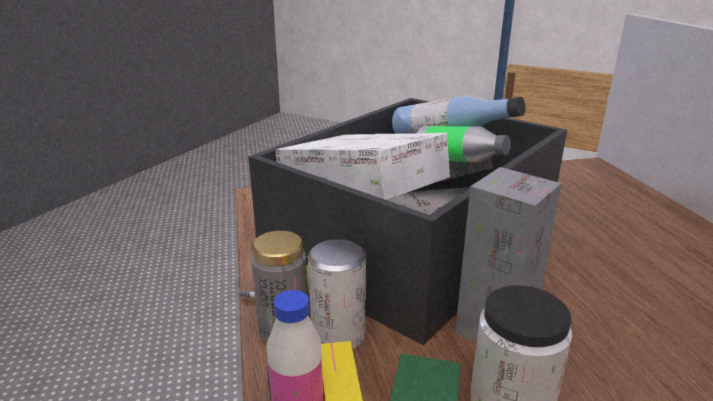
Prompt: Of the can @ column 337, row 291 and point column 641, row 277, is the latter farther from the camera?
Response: Yes.

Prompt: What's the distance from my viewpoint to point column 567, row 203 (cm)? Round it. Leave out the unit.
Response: 99

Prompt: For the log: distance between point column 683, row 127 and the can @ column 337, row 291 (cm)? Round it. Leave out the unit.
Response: 76

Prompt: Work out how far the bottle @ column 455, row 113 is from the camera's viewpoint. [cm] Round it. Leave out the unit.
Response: 86

